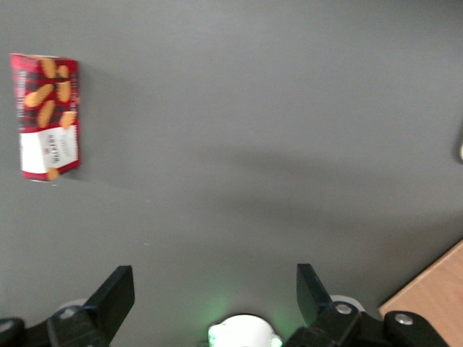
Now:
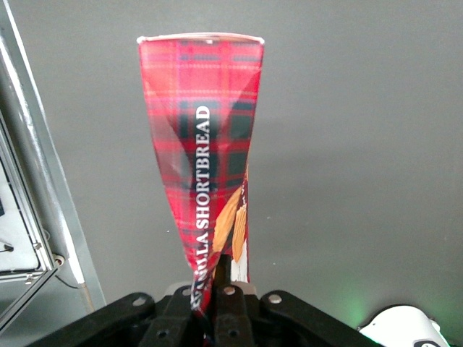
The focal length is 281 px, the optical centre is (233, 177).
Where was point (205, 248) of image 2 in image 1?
moved
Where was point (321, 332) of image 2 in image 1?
on the gripper
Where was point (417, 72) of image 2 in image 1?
[306, 112]
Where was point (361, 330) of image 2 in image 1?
[212, 327]
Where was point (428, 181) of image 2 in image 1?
[298, 213]
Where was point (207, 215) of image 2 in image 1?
moved
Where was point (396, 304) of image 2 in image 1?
[249, 313]
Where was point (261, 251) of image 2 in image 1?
[136, 230]
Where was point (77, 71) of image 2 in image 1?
out of view
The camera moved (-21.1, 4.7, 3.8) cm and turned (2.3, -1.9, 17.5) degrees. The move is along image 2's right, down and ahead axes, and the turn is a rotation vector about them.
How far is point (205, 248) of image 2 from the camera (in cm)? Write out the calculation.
Match in image 1: it moved, so can't triangulate
Depth by eye ≈ 9.5 cm
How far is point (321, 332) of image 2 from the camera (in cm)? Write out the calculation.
Match in image 1: it moves with the camera, so can't triangulate
Depth by eye ≈ 8.9 cm
